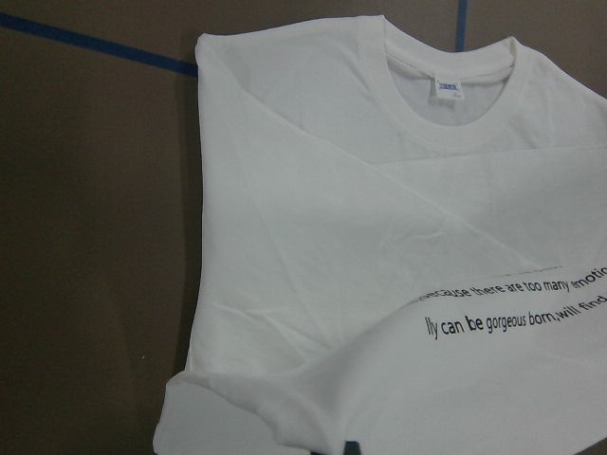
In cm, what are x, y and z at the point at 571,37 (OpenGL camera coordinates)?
(29.6, 21.4, -48.6)

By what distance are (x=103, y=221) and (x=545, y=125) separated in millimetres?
435

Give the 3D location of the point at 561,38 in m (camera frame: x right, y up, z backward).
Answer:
(0.282, 0.210, -0.481)

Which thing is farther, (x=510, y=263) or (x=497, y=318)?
(x=510, y=263)

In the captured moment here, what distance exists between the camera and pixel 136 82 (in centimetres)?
34.5

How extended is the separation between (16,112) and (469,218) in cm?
38.8

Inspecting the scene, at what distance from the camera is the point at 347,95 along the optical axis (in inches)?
15.57

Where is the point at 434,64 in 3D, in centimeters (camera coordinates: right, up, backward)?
(12.6, 15.9, -42.5)

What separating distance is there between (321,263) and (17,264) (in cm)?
22.7

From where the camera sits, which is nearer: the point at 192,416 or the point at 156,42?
the point at 192,416

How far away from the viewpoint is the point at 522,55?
1.499ft

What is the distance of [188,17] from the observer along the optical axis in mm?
362

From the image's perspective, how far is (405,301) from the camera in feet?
1.297

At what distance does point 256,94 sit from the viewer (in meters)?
0.372

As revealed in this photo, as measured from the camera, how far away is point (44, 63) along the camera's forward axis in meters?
0.326

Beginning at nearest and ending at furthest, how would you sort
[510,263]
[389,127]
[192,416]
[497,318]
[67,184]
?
1. [192,416]
2. [497,318]
3. [67,184]
4. [389,127]
5. [510,263]

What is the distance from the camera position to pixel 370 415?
0.233 m

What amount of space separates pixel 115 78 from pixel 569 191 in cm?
44.9

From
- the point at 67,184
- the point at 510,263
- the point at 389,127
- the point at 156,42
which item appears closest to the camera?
the point at 67,184

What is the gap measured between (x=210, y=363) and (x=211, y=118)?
19.5 cm

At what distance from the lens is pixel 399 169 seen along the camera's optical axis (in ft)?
1.325

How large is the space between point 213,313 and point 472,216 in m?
0.258

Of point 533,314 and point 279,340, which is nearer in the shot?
point 533,314
